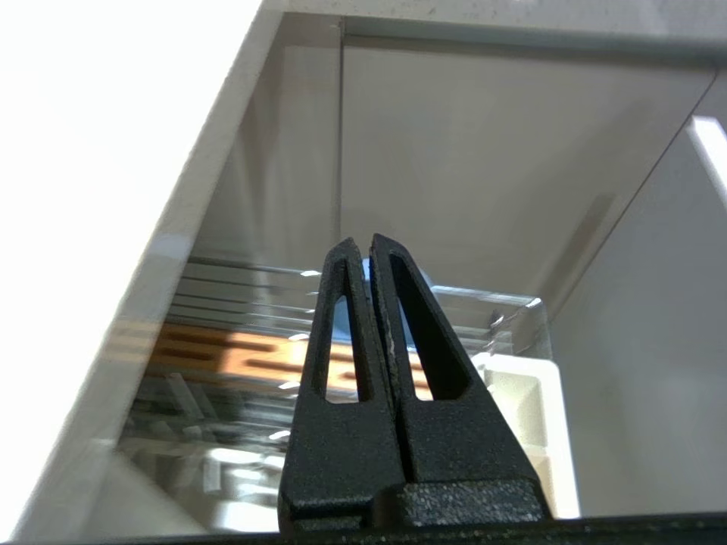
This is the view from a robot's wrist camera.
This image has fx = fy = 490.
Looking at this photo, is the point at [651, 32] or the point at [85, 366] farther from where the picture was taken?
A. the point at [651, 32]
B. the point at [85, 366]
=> A
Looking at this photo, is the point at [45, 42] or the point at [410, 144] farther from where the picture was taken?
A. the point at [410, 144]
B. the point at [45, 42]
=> A
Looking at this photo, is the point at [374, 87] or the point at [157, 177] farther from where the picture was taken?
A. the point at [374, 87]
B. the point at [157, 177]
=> A
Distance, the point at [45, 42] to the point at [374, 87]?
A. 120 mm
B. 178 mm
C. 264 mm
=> C
